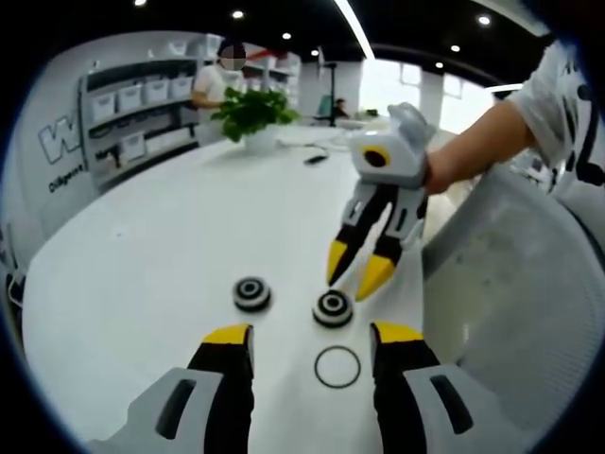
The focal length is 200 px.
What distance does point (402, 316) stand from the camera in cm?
20.0

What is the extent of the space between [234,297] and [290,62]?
16.066 feet

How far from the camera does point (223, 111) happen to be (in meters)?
0.634

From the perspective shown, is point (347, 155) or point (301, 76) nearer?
point (347, 155)

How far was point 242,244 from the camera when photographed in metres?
0.303

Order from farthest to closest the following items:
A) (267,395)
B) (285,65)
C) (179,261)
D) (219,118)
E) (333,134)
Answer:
(285,65) > (333,134) > (219,118) > (179,261) > (267,395)

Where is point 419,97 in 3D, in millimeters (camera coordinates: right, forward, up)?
(2754, 3634, 3367)

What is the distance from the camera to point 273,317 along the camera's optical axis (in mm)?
203

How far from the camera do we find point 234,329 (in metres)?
0.095

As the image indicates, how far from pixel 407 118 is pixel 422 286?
0.678 ft

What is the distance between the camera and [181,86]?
4.753 ft

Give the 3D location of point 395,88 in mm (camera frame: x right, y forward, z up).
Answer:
(2167, 3743, 3612)

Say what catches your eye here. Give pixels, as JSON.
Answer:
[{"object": "loose black rubber ring", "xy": [337, 365]}]

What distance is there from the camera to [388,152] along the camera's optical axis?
16.8 cm

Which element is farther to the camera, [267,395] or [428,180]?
[428,180]

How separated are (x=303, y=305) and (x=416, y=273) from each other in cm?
16.4

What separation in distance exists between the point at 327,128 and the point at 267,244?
171.5 centimetres

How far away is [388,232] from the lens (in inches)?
7.38
